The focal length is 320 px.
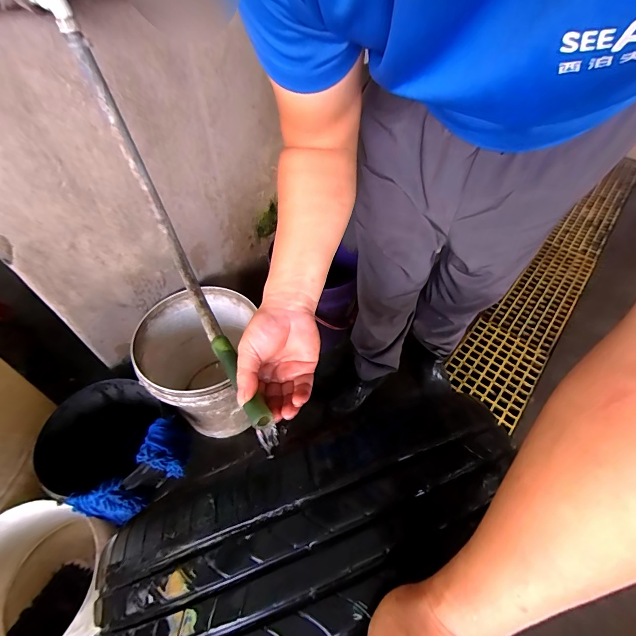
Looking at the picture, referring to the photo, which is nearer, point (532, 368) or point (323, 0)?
point (323, 0)

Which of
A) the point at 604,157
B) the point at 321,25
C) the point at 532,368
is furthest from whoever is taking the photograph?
the point at 532,368

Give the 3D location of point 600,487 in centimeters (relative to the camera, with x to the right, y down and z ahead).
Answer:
(14.5, 8.7, 16.6)

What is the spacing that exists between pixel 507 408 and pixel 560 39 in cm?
111.5

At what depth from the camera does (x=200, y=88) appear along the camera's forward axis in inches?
24.67

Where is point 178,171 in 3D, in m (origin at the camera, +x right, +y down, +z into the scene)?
(-0.293, -0.309, 0.673)

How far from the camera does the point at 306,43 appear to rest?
0.813 feet

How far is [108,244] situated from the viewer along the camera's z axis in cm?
65.5

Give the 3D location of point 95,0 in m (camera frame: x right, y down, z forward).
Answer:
(-0.310, -0.441, 0.442)

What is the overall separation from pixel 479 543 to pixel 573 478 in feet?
0.265

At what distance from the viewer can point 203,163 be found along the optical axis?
0.709m

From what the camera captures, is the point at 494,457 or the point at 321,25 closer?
the point at 321,25

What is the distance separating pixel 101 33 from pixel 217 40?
0.720ft

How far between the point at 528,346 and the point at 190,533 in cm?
130.0

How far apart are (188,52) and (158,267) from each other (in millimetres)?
432

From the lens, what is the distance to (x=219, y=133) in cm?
69.9

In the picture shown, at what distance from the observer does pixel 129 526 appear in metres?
0.359

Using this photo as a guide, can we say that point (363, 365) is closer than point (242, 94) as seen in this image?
No

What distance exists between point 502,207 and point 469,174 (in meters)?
0.094

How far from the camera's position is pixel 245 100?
71.5 centimetres

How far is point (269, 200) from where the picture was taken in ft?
3.113

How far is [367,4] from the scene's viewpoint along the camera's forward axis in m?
0.205

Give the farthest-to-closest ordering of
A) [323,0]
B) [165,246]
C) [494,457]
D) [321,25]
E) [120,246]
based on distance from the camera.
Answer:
[165,246] → [120,246] → [494,457] → [321,25] → [323,0]
